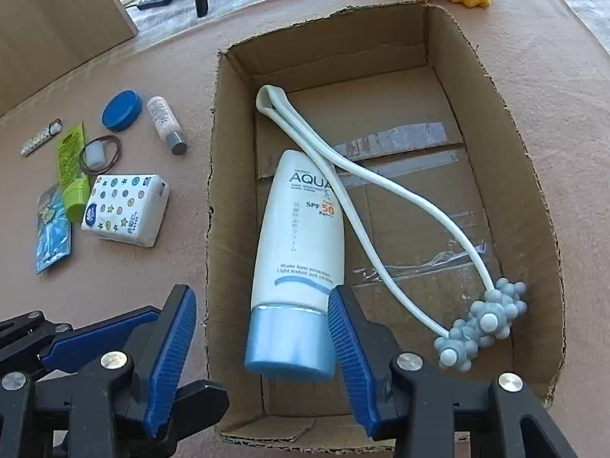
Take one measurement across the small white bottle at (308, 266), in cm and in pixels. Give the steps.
Real size ≈ 4.7 cm
Edge pixels: (256, 261), (343, 270)
Apparent size = √((343 - 256)² + (270 - 261)²) = 87 px
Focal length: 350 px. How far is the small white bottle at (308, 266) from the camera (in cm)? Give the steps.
Distance = focal length · real size / apparent size = 350 · 4.7 / 87 = 18.9 cm
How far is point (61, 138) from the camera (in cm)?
38.9
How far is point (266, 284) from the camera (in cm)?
17.4
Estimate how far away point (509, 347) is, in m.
0.15
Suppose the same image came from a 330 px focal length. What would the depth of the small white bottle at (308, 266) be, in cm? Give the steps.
Distance = focal length · real size / apparent size = 330 · 4.7 / 87 = 17.8 cm
